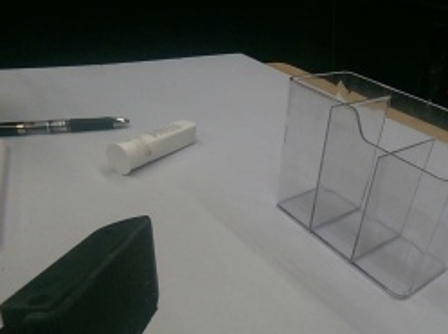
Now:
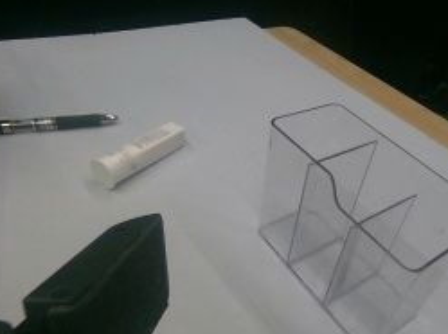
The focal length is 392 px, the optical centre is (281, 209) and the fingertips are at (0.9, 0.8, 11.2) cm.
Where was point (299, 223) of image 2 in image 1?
[318, 197]
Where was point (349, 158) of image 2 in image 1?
[368, 107]
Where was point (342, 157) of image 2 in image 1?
[362, 104]
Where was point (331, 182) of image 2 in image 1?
[356, 117]
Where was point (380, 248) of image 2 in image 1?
[414, 168]
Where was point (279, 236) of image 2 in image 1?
[299, 208]
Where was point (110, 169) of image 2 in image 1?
[127, 152]
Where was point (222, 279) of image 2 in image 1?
[245, 245]
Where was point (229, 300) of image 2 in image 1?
[255, 262]
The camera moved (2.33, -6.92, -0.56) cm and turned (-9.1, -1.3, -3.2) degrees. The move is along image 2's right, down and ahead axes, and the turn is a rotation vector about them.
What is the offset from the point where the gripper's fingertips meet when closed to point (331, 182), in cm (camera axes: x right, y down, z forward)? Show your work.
In image 1: (356, 117)
Lens distortion: small
With the camera's turn undone = (356, 117) rotated by (9.1, 1.3, 3.2) degrees = (377, 53)
Disparity in y = 53 - 182 = -129 px
Pixels from centre = 53 - 209 = -156 px
Depth = (focal length × move down - pixels from centre × move ahead) / disparity = (392 × (-6.92) - (-156) × (-0.56)) / (-129) = (-2712.64 - 87.36) / (-129) = -2800 / (-129) = 21.7 cm
Right of the camera = (x - centre x) × depth / focal length = (331 - 281) × 21.7 / 392 = 2.8 cm
Down from the camera = (y - centre y) × depth / focal length = (182 - 209) × 21.7 / 392 = -1.5 cm
Offset = (right, down, depth) - fingertips = (2.8, -1.5, 21.7) - (0.9, 0.8, 11.2) = (1.9, -2.3, 10.5) cm
Between the fingers? no
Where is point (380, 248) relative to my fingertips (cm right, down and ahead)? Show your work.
In image 1: (414, 168)
Lens distortion: small
With the camera's turn undone = (414, 168) rotated by (9.1, 1.3, 3.2) degrees = (432, 111)
Disparity in y = 111 - 248 = -137 px
Pixels from centre = 111 - 209 = -98 px
Depth = (focal length × move down - pixels from centre × move ahead) / disparity = (392 × (-6.92) - (-98) × (-0.56)) / (-137) = (-2712.64 - 54.88) / (-137) = -2767.52 / (-137) = 20.2 cm
Right of the camera = (x - centre x) × depth / focal length = (380 - 281) × 20.2 / 392 = 5.1 cm
Down from the camera = (y - centre y) × depth / focal length = (248 - 209) × 20.2 / 392 = 2.0 cm
Offset = (right, down, depth) - fingertips = (5.1, 2.0, 20.2) - (0.9, 0.8, 11.2) = (4.2, 1.2, 9.0) cm
Between the fingers? no
